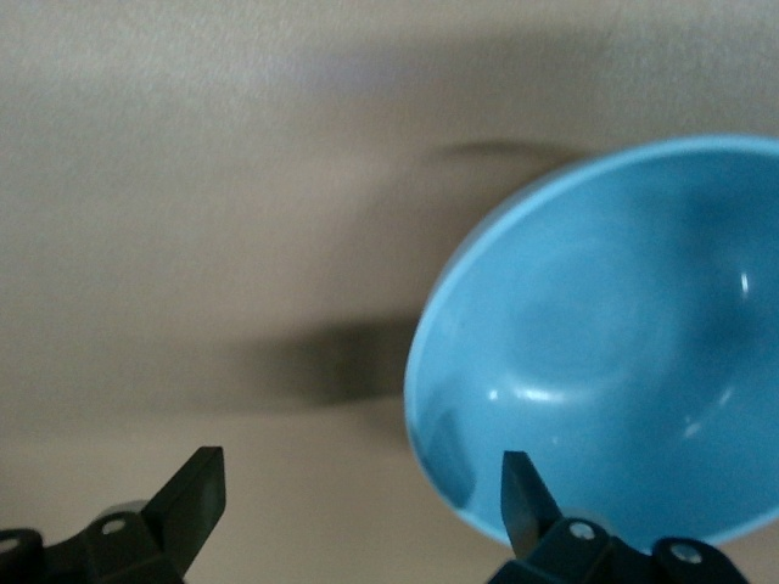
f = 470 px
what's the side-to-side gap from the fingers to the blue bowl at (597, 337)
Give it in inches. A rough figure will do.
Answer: 3in right
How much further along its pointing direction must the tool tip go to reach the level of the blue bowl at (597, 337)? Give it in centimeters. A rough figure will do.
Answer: 2cm
